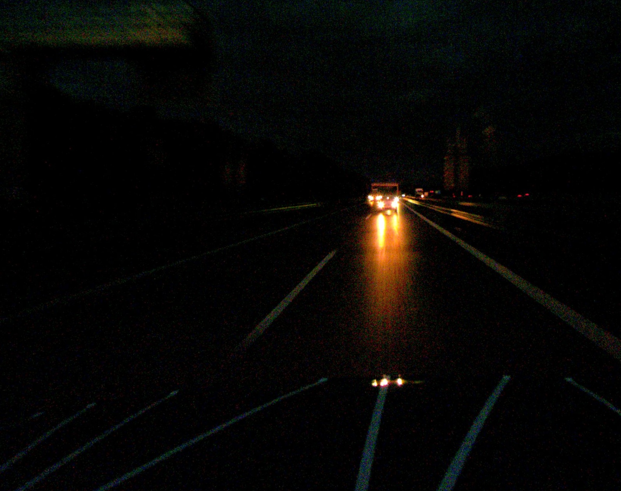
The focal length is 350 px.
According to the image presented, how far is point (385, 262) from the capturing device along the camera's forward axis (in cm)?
860

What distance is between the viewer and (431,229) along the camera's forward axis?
596 inches

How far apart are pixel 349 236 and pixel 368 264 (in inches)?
231

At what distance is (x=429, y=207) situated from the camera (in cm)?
2588

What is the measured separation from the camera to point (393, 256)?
30.4 feet

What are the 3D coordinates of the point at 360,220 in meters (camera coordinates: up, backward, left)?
(1.59, -22.72, -3.13)

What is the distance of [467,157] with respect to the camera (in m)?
22.6

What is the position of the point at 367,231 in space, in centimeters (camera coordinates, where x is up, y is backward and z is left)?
(60, -1594, -250)

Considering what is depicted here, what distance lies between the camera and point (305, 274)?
7.89 meters

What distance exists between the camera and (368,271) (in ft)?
25.6

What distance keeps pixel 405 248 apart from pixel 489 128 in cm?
609

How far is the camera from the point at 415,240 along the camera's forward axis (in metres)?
12.1

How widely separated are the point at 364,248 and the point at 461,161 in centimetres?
1567

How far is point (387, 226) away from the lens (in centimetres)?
1759

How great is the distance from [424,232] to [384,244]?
3.82 metres

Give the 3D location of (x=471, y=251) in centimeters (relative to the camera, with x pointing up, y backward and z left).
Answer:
(-23, -926, -440)

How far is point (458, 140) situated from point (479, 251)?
15849 mm

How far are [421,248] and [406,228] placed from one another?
6.12 meters
